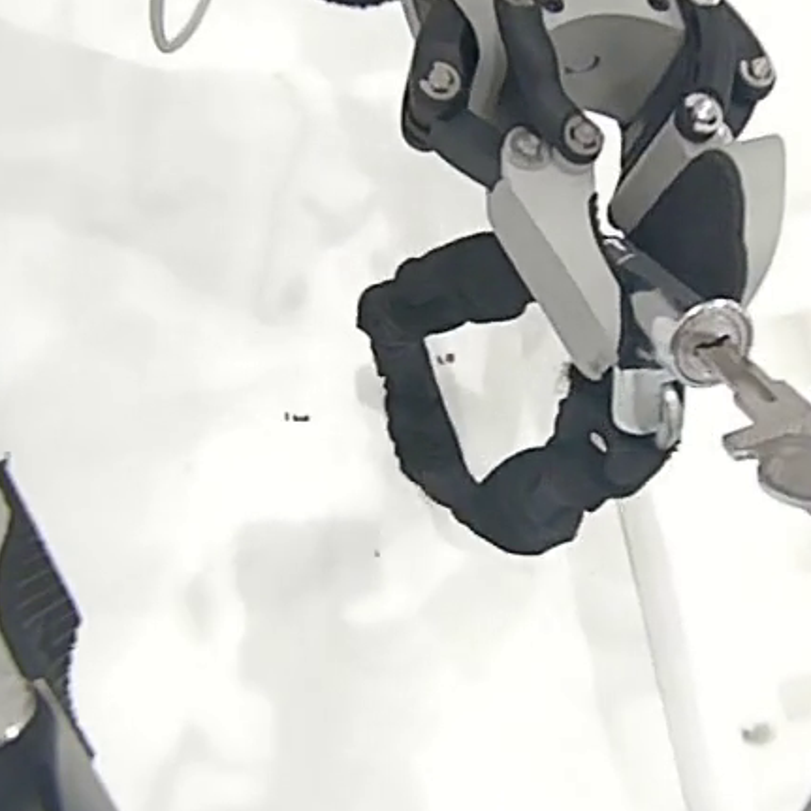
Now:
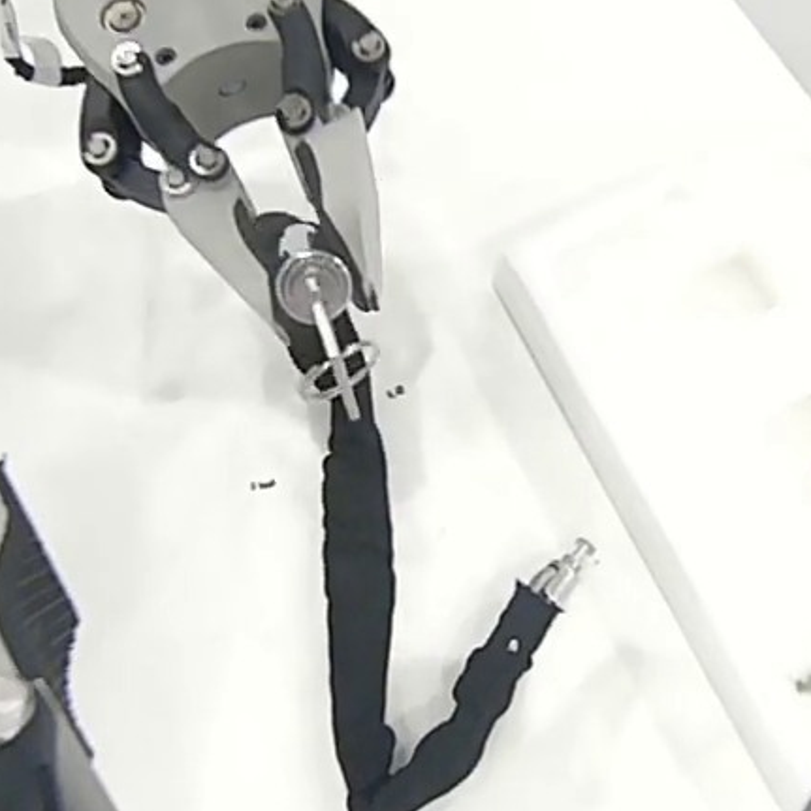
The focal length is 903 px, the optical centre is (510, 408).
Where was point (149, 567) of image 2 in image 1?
[167, 470]
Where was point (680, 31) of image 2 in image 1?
[807, 66]
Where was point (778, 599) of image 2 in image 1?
[750, 653]
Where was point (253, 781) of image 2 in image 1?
[226, 700]
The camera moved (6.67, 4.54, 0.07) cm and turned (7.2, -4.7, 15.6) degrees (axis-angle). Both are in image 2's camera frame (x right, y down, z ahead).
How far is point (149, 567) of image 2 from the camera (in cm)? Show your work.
In image 1: (167, 470)
Lens distortion: small
Without the rotation = (167, 470) rotated by (-7.2, 4.7, -15.6) degrees = (286, 662)
Shift in x = 286 − 149 = 137 px
Pixels from centre = 286 − 510 = -224 px
Depth = (focal length × move right − pixels from centre × move ahead) / shift = (903 × 6.67 − (-224) × 0.07) / 137 = (6023.01 − (-15.68)) / 137 = 6038.69 / 137 = 44.1 cm
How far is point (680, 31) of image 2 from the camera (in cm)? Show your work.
In image 1: (807, 66)
Lens distortion: small
Without the rotation = (807, 66) rotated by (-7.2, 4.7, -15.6) degrees = (788, 107)
Shift in x = 788 − 680 = 108 px
Pixels from centre = 788 − 510 = 278 px
Depth = (focal length × move right − pixels from centre × move ahead) / shift = (903 × 6.67 − 278 × 0.07) / 108 = (6023.01 − 19.46) / 108 = 6003.55 / 108 = 55.6 cm
